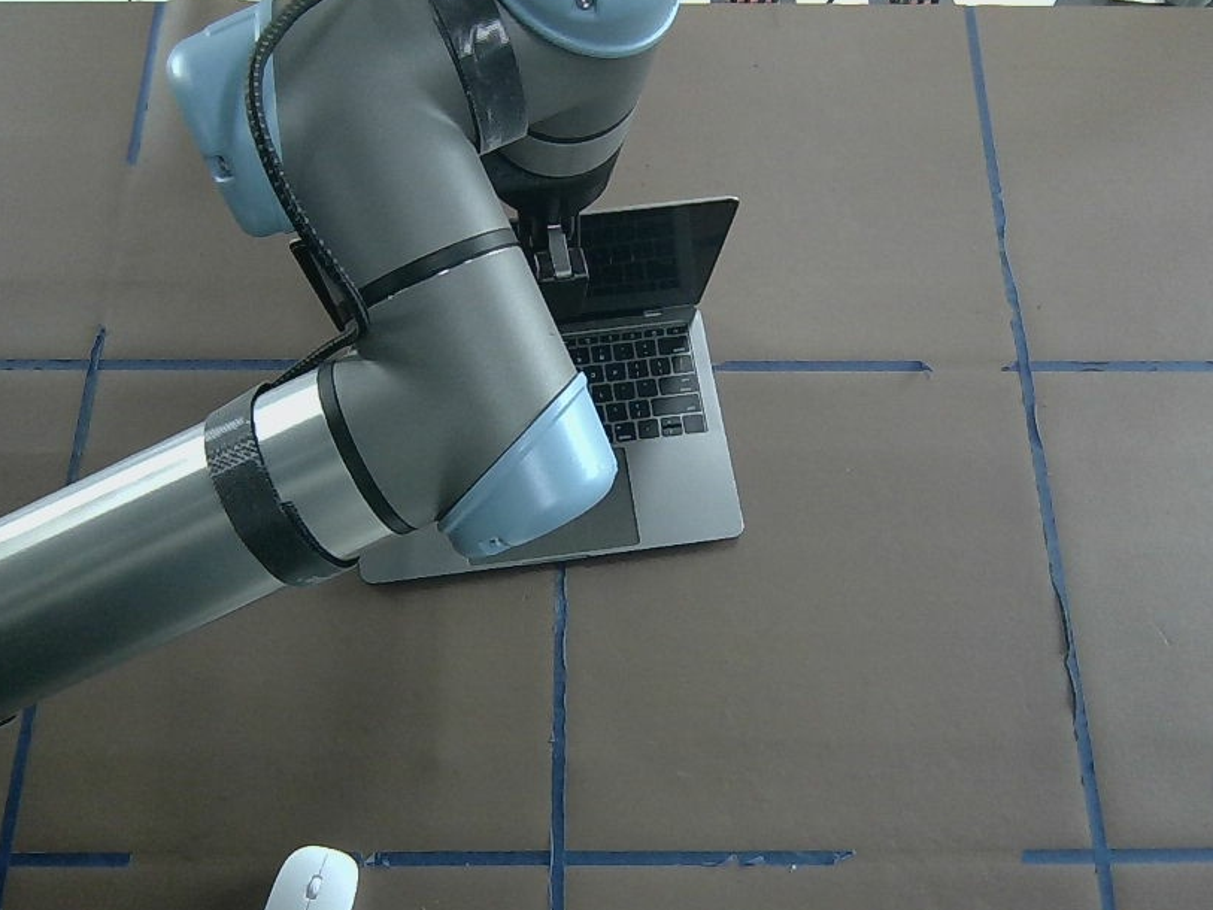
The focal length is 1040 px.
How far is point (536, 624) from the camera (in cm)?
81.8
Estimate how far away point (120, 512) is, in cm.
39.3
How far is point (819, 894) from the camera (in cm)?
75.0
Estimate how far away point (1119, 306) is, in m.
0.92
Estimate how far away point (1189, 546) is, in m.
0.85
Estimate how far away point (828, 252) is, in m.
0.94
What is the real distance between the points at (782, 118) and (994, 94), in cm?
21.0
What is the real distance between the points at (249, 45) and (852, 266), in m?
0.68
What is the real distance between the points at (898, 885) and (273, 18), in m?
0.68
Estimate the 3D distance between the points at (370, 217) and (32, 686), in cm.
22.9
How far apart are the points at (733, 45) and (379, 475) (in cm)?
80.2
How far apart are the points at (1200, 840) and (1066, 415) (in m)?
0.35
